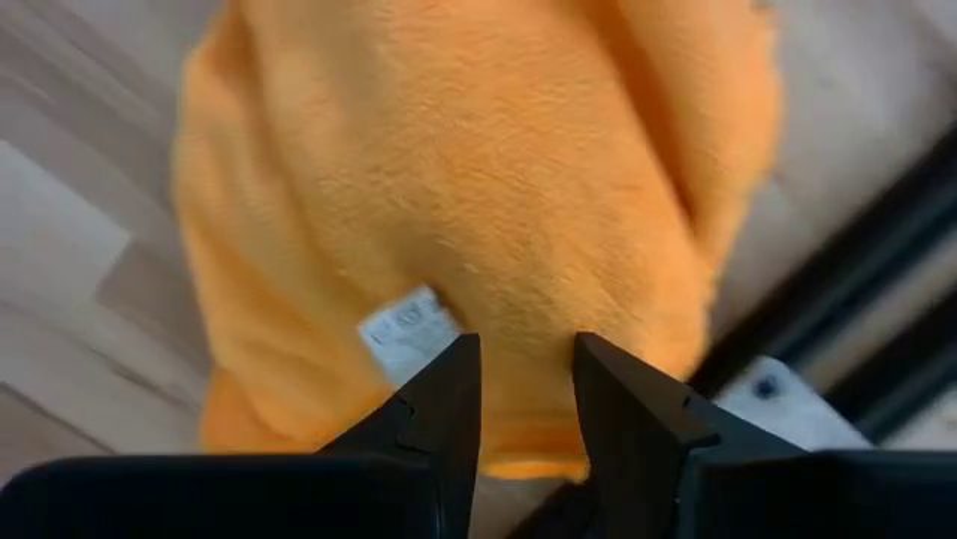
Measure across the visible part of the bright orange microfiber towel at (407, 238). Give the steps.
Actual size ≈ 16.1 cm
Endpoints: (186, 238), (731, 238)
Size in the image = 731 - 186 = 545 px
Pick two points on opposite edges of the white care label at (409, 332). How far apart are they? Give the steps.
Actual size ≈ 2.1 cm
Endpoints: (375, 358), (443, 307)
Size in the image = sqrt((443 - 375)^2 + (358 - 307)^2) = 85 px
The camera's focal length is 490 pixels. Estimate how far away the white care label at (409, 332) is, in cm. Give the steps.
Depth = focal length * actual size / size in the image = 490 * 2.1 / 85 = 12.1 cm
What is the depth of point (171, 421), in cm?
20.6
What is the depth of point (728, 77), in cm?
11.2
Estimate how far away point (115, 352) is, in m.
0.20
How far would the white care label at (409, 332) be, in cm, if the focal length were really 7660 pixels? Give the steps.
Depth = focal length * actual size / size in the image = 7660 * 2.1 / 85 = 189.2 cm
